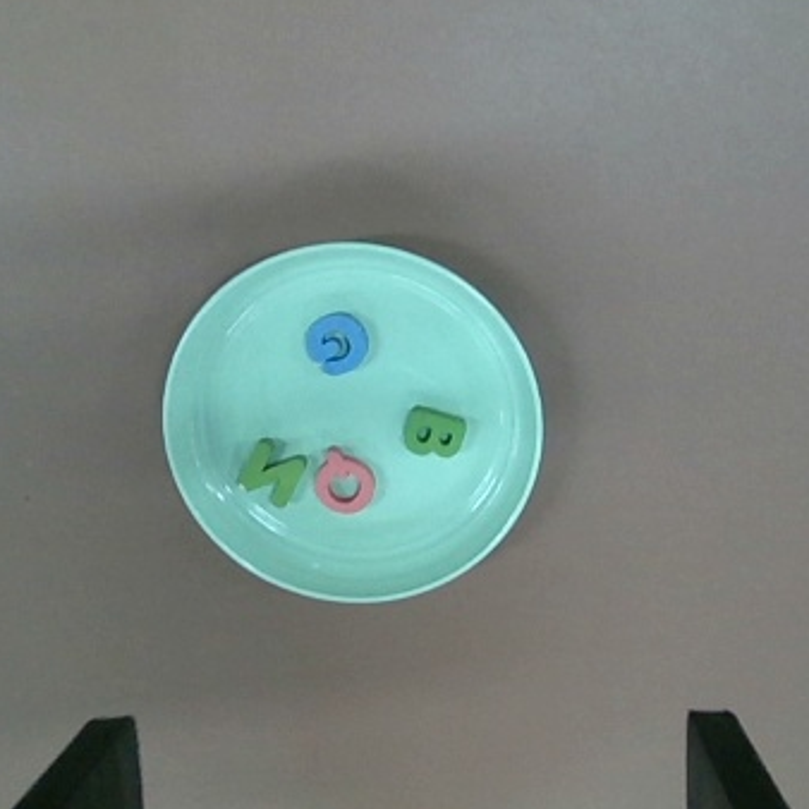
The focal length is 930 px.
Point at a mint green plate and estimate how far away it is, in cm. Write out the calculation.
Location: (247, 384)
Endpoints: (219, 290), (485, 555)
Span in the image = sqrt((485 - 219)^2 + (555 - 290)^2) = 375 px
Actual span: about 19.7 cm
Distance from the camera = focal length * actual span / span in the image = 930 * 19.7 / 375 = 48.9 cm
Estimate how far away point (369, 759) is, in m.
0.57
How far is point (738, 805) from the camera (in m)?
0.12
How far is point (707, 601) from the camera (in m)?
0.54
